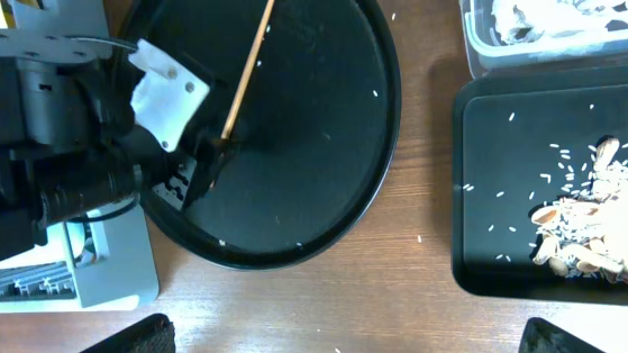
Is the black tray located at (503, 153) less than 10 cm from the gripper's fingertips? no
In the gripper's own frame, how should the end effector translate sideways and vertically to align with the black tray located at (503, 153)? right by 14.6 cm, down by 2.9 cm
